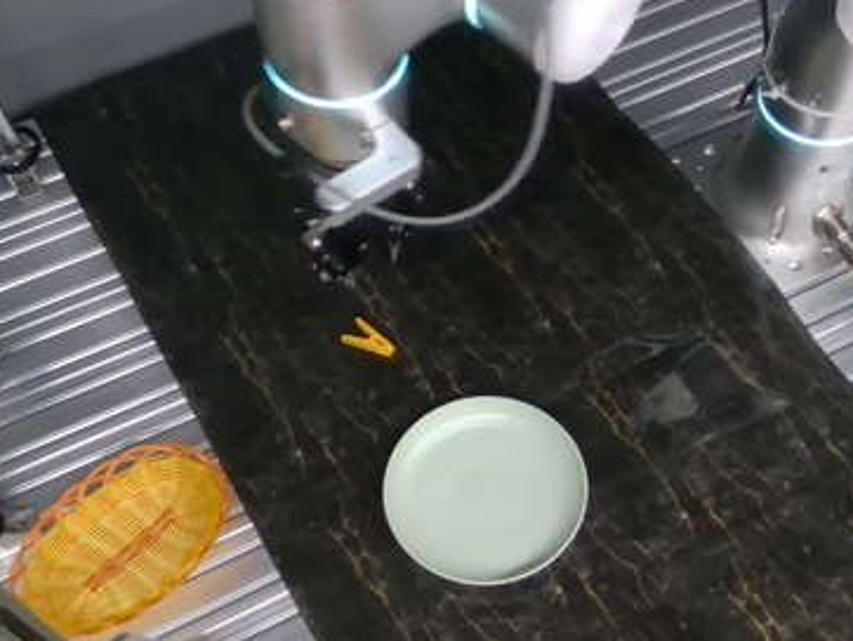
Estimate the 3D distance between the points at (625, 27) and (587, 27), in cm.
5.3
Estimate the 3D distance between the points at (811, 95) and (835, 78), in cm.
3.2
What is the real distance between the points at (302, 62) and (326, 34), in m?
0.036
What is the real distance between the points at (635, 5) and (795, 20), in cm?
32.6
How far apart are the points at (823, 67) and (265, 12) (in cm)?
53.7
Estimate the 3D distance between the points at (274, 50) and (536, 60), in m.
0.173
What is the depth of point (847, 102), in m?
1.028
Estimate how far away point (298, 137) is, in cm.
80.8
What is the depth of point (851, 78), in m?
1.001
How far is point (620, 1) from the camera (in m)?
0.706
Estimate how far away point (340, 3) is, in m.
0.661
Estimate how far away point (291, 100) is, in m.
0.777
